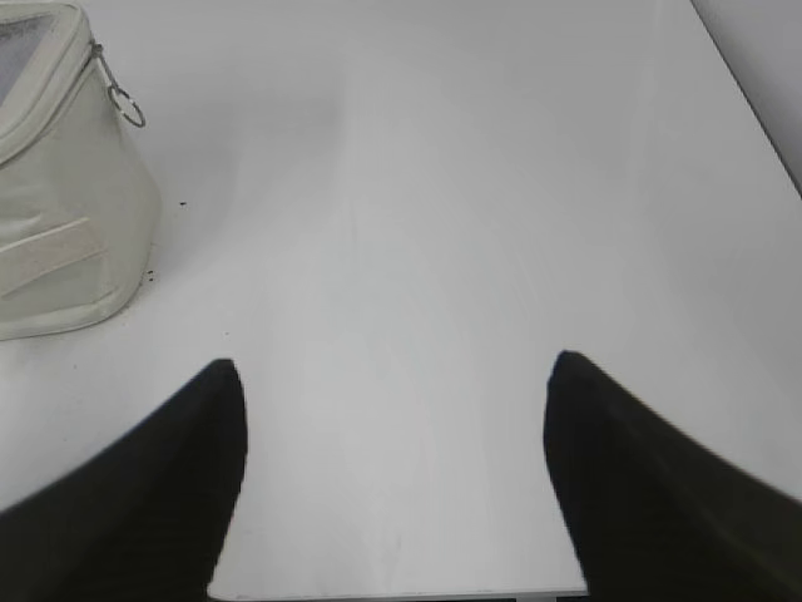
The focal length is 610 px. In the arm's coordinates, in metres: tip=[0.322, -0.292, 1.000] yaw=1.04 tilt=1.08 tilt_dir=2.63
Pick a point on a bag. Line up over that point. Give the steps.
Bag: at (64, 213)
Where the gripper would land: below the image
Offset right in the image ≈ -0.173 m
Offset up in the image ≈ 0.172 m
Image right, in the arm's axes = (cos(yaw), sin(yaw)) = (cos(1.04), sin(1.04)) = (0.506, 0.862)
Image up, in the arm's axes = (-sin(yaw), cos(yaw)) = (-0.862, 0.506)
Move = offset right * image right + offset up * image up = -0.173 * (0.506, 0.862) + 0.172 * (-0.862, 0.506) = (-0.236, -0.062) m
Goal = tip + move = (0.322, -0.292) + (-0.236, -0.062) = (0.086, -0.354) m
Length of the move = sqrt((-0.236)^2 + (-0.062)^2) = 0.244 m
Lined up before the move (within 0.02 m)? 0.244 >= 0.02, so no
